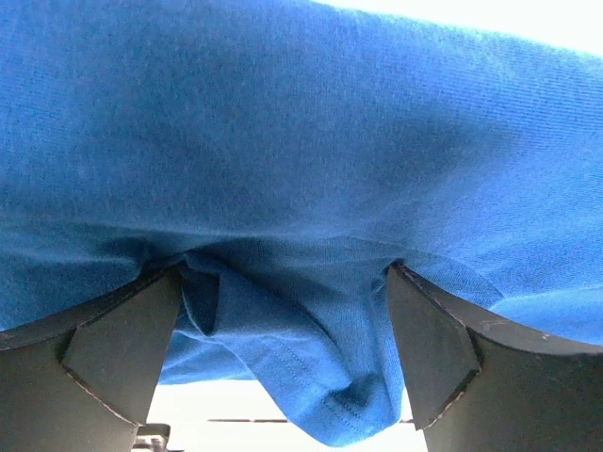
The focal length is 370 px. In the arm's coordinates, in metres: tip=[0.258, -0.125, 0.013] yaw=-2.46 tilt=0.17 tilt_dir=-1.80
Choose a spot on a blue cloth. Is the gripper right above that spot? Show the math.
Blue cloth: at (284, 148)
Where the gripper would land: (281, 271)
Error right in the picture ≈ 0.002 m
Error up in the picture ≈ 0.065 m
Picture right, in the arm's axes = (cos(yaw), sin(yaw)) = (cos(-2.46), sin(-2.46)) = (-0.777, -0.630)
Picture up, in the arm's axes = (-sin(yaw), cos(yaw)) = (0.630, -0.777)
Move = error right × picture right + error up × picture up = 0.002 × (-0.777, -0.630) + 0.065 × (0.630, -0.777) = (0.039, -0.052) m
Goal = tip + move = (0.258, -0.125) + (0.039, -0.052) = (0.297, -0.177) m
Distance to move = √(0.039² + (-0.052)²) = 0.065 m
Lined up (within 0.02 m)? 0.065 ≥ 0.02, so no
